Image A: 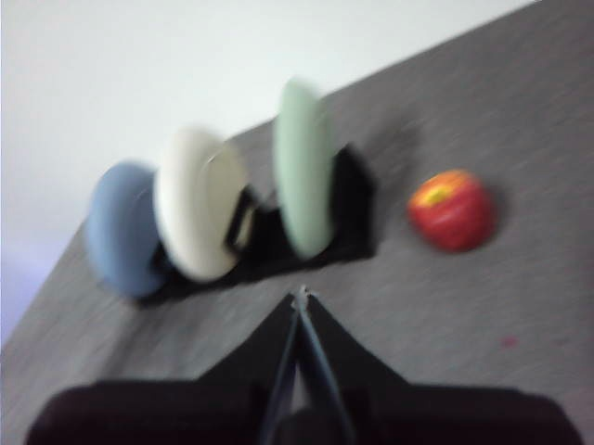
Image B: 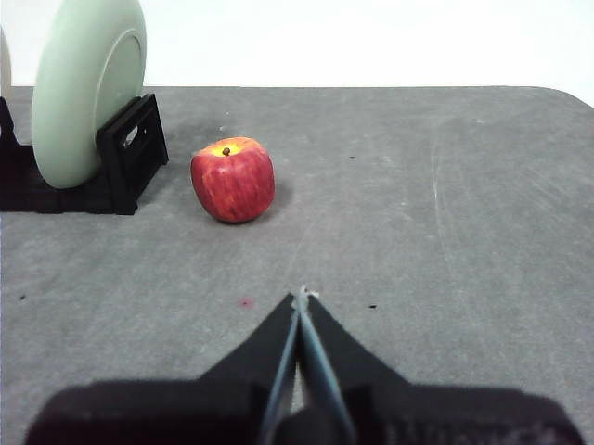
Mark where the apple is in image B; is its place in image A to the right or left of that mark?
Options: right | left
right
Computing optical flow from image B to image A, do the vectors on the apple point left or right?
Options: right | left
right
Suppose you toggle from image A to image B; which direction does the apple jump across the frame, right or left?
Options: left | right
left
